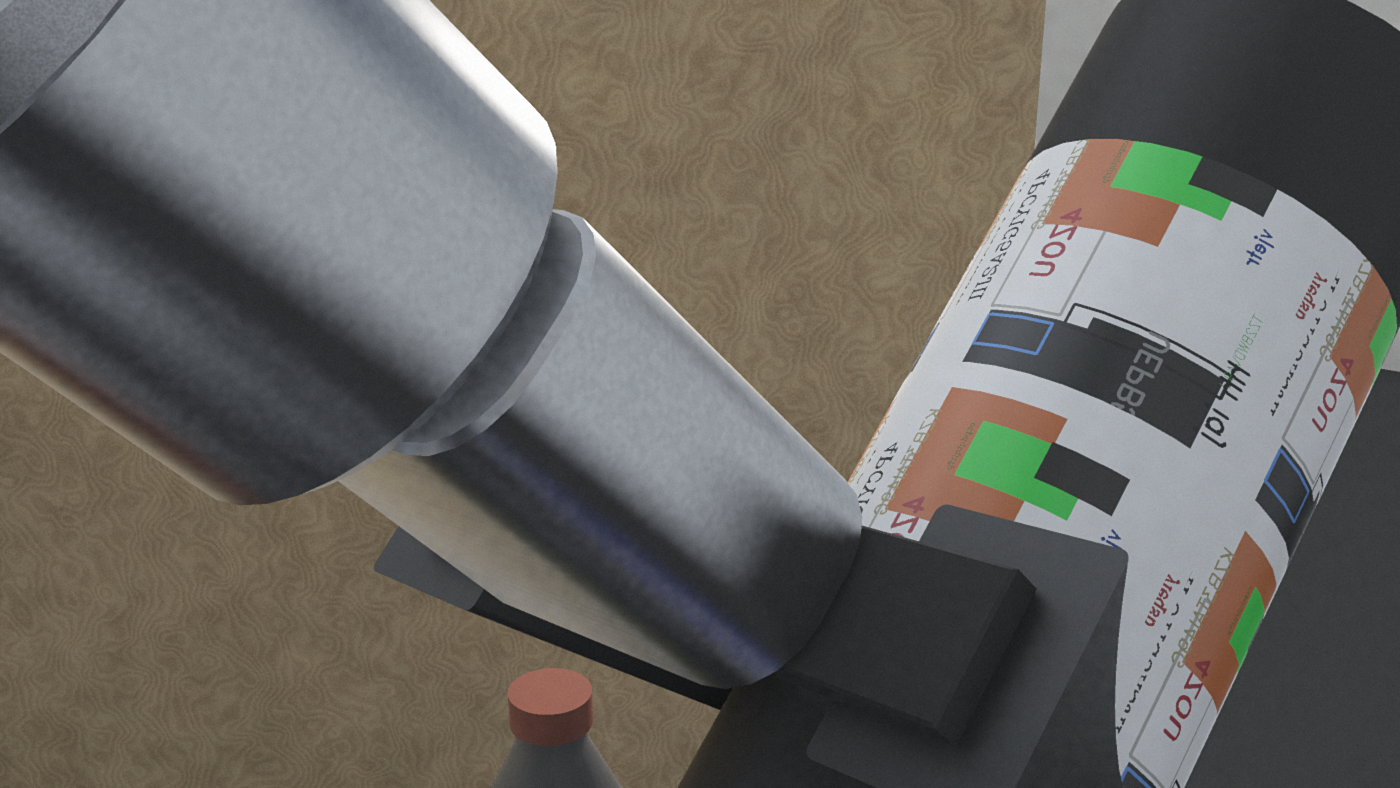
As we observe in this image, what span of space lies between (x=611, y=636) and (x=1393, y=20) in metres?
3.661

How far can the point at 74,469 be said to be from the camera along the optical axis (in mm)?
977

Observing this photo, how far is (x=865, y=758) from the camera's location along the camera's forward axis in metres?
0.215

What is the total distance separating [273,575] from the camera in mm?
1009

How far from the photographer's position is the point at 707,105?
2.983ft

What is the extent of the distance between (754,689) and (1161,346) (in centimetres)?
8.8

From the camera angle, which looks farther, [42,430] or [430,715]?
[430,715]

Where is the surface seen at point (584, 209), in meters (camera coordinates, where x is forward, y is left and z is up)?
(0.929, 0.062, 0.099)

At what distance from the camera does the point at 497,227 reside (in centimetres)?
18.8

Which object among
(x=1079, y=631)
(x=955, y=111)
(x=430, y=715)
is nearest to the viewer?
(x=1079, y=631)

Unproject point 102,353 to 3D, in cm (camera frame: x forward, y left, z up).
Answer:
(17.6, 6.1, 0.4)

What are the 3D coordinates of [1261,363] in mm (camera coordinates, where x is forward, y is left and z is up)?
(288, -94, 5)

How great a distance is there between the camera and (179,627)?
3.348 feet

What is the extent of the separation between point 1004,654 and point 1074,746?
25mm

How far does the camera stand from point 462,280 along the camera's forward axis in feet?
0.607

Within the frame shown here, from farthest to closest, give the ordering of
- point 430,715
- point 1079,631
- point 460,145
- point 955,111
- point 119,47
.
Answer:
point 430,715 > point 955,111 > point 1079,631 > point 460,145 > point 119,47

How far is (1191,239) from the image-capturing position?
29.3cm

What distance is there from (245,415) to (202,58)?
40 millimetres

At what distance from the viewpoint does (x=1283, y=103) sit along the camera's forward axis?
0.301 meters

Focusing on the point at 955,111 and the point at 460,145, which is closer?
the point at 460,145

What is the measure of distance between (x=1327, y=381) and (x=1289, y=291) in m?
0.018

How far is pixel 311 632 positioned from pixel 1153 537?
81.6 centimetres

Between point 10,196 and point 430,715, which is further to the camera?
point 430,715
